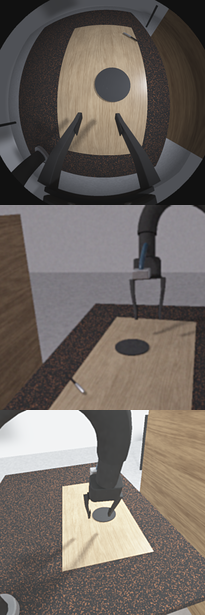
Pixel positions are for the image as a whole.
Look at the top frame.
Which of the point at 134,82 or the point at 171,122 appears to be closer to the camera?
the point at 134,82

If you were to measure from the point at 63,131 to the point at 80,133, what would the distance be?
0.057 meters

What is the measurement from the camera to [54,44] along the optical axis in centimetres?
19.6

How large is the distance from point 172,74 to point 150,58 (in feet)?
1.303

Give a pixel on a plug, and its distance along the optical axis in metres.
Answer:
[129, 36], 0.177 metres

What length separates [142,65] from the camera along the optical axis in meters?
0.181

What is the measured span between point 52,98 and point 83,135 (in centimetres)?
15.4

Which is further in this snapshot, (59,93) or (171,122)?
(171,122)

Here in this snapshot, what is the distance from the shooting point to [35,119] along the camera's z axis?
0.195 meters

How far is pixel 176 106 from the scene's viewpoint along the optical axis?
0.323 metres

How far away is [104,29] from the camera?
0.187 metres

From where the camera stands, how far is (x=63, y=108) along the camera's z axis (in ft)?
0.619

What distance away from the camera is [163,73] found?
179mm

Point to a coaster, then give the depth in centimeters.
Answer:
(112, 84), 18.0 centimeters

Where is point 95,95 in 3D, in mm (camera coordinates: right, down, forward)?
(-19, -19, 186)

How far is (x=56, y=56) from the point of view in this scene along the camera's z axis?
0.635ft

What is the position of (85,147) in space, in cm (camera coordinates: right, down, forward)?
(-5.3, 13.8, 18.5)

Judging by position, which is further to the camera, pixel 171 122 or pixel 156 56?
pixel 171 122

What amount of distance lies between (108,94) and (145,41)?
0.288 metres
